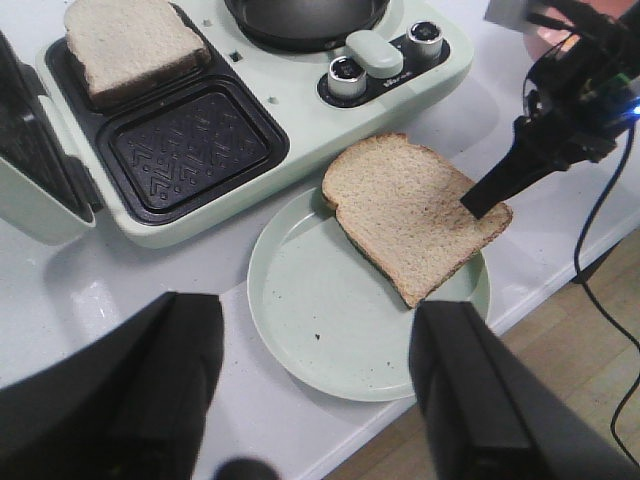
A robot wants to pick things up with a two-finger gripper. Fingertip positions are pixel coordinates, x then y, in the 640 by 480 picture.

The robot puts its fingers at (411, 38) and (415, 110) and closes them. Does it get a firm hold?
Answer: No

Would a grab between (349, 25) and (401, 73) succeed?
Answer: No

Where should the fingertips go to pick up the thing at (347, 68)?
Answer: [[317, 69], [409, 75]]

